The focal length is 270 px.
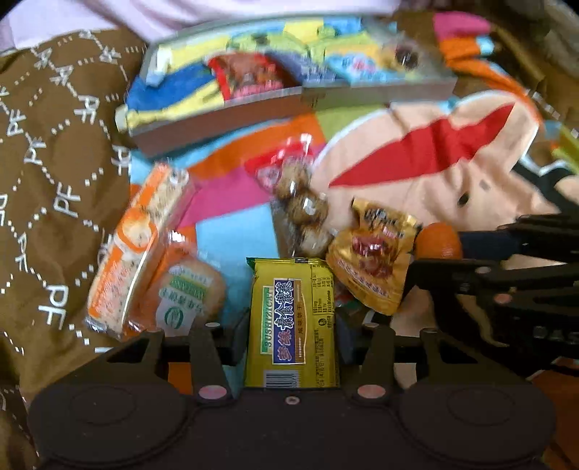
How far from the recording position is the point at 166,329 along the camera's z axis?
15.3cm

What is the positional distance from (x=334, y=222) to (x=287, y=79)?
151 millimetres

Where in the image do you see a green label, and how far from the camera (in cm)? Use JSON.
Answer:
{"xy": [184, 293], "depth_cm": 16.1}

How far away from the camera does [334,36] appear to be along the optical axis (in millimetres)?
319

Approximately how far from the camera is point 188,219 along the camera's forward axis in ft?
0.652

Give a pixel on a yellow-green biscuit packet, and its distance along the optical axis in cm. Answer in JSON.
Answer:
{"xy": [293, 318], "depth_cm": 14.6}

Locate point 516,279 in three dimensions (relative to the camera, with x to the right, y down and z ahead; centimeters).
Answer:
(9.8, 1.3, 8.8)

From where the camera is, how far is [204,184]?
8.31 inches

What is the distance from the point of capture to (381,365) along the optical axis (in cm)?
7.2

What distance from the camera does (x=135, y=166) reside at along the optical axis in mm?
228

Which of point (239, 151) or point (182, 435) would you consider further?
point (239, 151)

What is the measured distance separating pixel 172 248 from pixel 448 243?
0.613 ft

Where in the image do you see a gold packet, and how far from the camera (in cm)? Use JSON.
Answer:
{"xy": [372, 260], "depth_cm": 18.6}

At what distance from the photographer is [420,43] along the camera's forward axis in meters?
0.270

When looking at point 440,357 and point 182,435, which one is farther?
point 440,357

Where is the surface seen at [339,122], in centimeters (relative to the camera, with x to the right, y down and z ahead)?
(4.4, -11.9, 23.2)

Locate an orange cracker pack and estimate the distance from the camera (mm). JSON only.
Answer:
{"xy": [133, 246], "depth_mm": 160}

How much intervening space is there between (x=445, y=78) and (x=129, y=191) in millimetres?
366

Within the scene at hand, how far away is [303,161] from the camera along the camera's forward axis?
8.44 inches

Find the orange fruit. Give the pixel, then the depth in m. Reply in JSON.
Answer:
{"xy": [439, 240], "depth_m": 0.143}

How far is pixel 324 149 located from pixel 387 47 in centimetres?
22.4

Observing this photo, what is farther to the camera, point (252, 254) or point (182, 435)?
point (252, 254)
